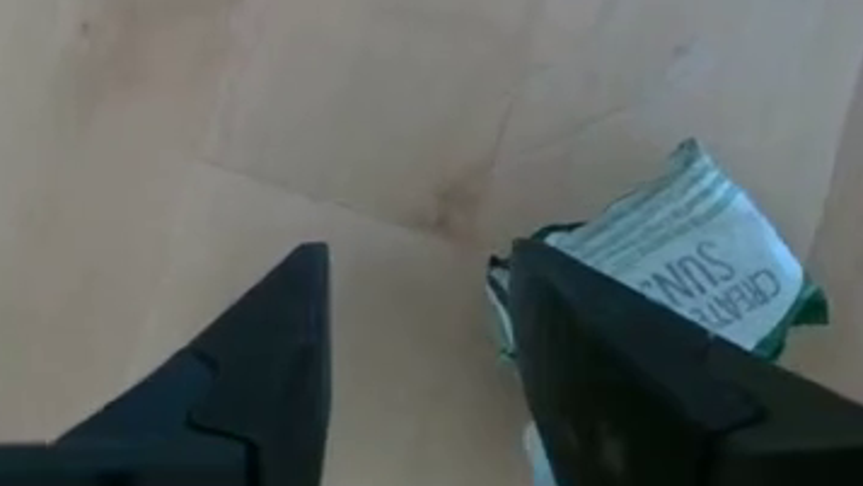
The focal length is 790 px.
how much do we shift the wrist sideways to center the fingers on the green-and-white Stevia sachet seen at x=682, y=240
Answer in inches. It comes to 1.3in to the right.
